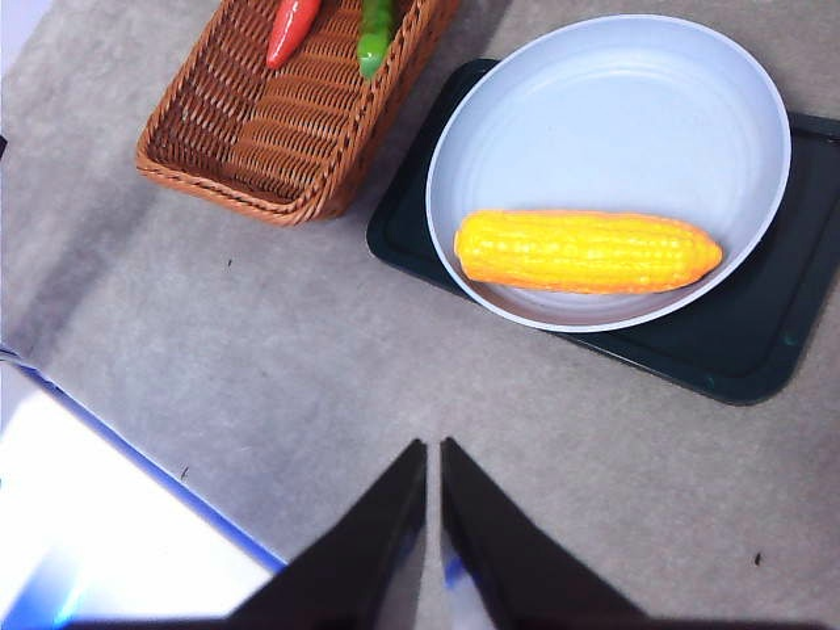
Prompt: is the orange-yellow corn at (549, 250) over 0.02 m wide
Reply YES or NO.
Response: YES

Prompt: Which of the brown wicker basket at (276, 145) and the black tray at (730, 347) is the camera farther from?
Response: The brown wicker basket

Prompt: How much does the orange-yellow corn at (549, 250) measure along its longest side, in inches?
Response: About 5.2 in

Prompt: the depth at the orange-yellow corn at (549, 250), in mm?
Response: About 307 mm

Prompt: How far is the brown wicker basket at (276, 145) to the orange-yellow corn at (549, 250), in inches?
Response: About 10.4 in

